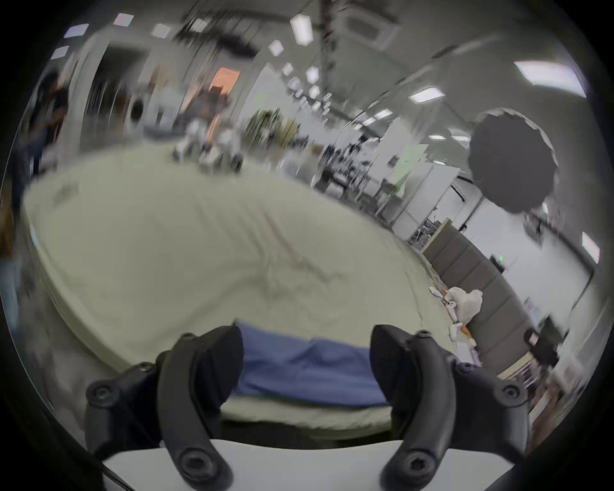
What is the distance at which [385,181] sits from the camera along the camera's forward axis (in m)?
3.661

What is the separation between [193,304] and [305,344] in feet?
0.603

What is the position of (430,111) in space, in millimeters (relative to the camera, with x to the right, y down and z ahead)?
(4205, -4616, 4091)

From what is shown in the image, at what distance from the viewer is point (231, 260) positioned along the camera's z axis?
0.333 meters

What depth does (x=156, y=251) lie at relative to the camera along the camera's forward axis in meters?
0.248

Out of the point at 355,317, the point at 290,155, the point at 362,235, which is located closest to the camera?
the point at 355,317

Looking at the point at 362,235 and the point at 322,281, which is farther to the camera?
the point at 362,235

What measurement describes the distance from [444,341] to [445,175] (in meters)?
3.089

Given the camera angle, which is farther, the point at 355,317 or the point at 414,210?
the point at 414,210

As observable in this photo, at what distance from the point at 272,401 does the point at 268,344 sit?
0.086 meters

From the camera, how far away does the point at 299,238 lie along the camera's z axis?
52.9cm

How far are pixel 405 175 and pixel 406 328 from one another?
3.935 m

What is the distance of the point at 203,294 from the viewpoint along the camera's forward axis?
0.245 m

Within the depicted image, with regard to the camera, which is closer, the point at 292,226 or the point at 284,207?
the point at 292,226

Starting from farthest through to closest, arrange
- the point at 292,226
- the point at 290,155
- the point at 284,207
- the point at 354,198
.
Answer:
the point at 290,155 → the point at 354,198 → the point at 284,207 → the point at 292,226

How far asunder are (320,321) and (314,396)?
143mm

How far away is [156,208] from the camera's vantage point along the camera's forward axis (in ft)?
1.048

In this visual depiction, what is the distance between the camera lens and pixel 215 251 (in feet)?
1.077

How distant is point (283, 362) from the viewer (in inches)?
8.93

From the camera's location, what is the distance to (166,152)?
56.6 cm

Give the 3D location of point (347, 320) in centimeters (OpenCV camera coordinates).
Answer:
(8.4, 16.0, 36.0)

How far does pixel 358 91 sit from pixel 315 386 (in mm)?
8287

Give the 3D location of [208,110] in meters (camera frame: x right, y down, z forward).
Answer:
(-1.025, -1.405, 1.341)
